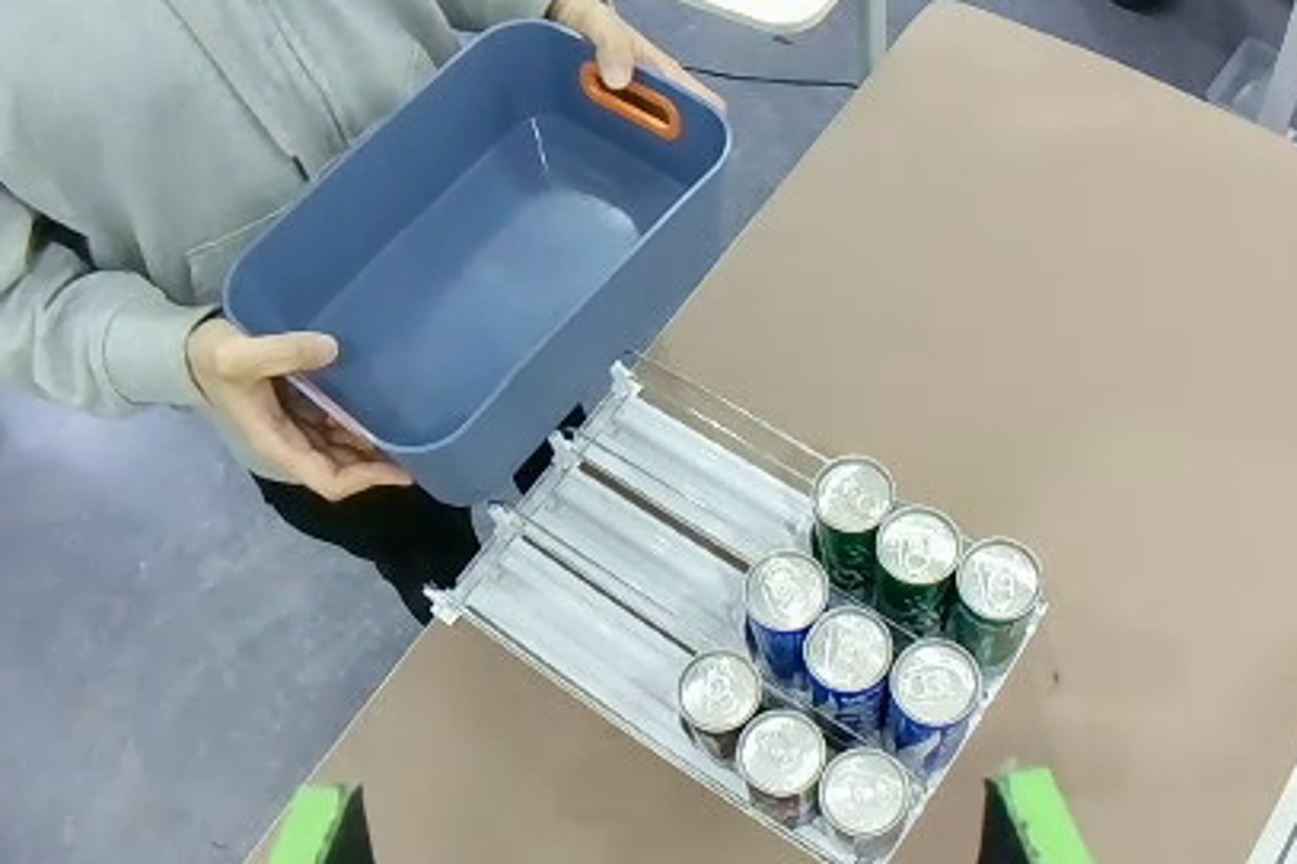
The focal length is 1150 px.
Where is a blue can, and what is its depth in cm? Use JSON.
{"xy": [849, 648], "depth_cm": 65.2}
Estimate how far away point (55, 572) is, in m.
1.961
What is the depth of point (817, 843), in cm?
72.6
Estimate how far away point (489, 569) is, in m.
0.857
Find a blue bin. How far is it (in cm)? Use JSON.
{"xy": [508, 240], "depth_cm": 75.6}
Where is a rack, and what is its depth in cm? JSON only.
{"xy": [607, 575], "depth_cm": 84.4}
